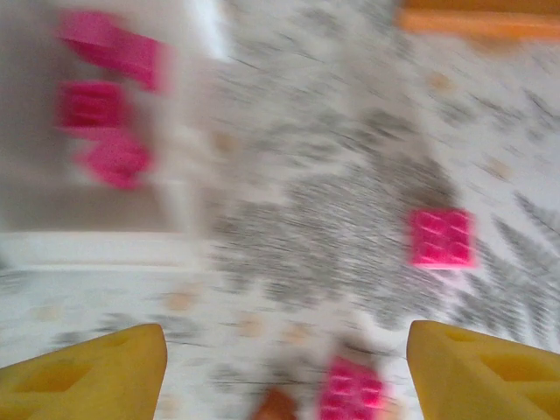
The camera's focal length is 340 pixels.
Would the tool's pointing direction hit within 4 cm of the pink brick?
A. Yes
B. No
B
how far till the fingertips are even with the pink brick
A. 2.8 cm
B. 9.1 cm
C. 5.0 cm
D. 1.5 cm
B
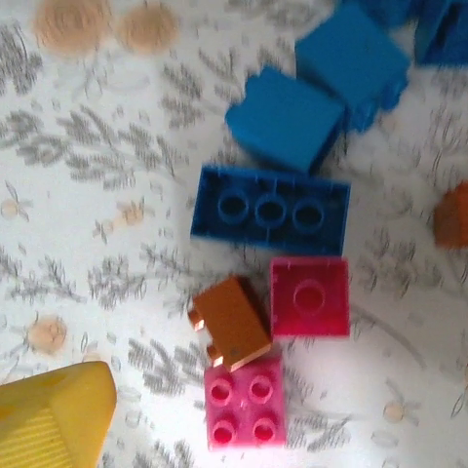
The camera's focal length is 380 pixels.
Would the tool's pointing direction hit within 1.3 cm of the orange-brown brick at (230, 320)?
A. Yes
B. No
B
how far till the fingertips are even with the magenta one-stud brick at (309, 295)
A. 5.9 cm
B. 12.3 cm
A
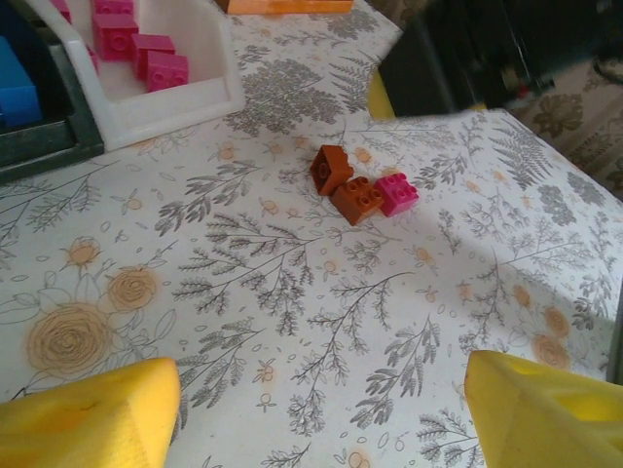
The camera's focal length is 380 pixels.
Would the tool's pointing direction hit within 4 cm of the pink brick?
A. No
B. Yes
A
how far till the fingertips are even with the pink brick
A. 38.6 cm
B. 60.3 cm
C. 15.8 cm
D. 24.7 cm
D
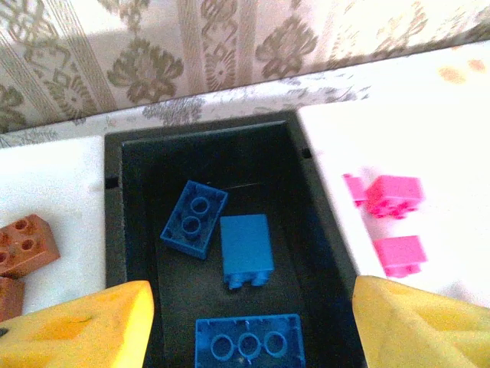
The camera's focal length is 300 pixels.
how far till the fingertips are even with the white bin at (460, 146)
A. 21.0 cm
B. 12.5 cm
A
